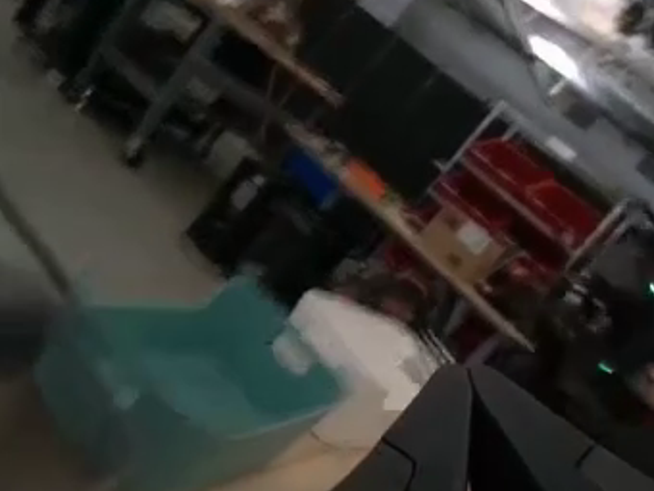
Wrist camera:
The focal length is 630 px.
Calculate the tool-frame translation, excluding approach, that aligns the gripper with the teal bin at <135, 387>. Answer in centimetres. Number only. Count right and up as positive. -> -15.9, -10.5
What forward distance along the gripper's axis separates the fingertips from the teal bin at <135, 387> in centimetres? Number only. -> 19.3
